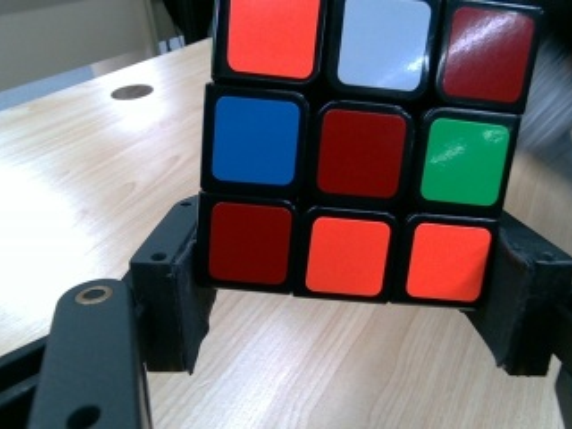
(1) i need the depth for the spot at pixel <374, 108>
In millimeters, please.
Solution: 74
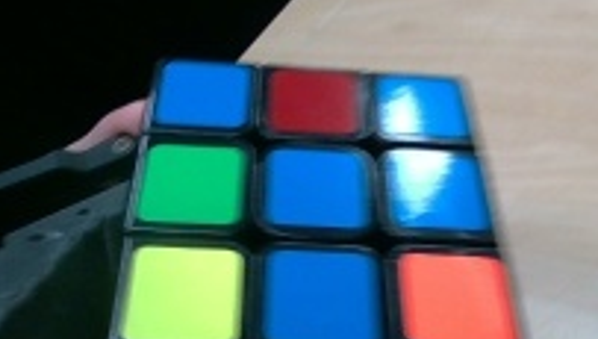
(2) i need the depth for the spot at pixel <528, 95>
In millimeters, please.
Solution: 308
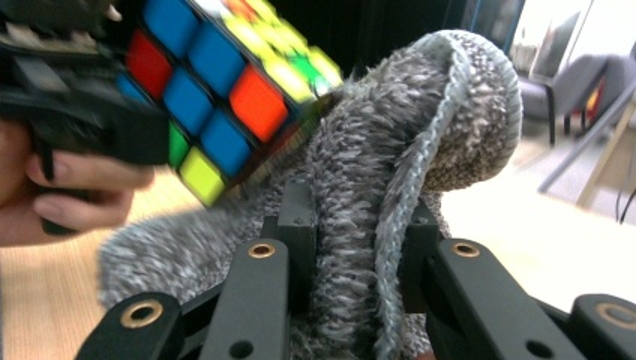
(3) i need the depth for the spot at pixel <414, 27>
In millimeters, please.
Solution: 1332
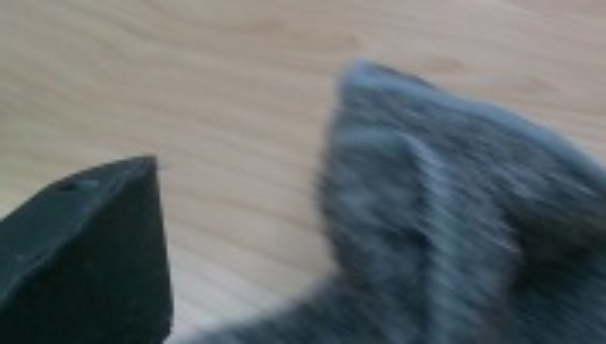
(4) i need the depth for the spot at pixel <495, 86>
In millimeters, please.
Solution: 283
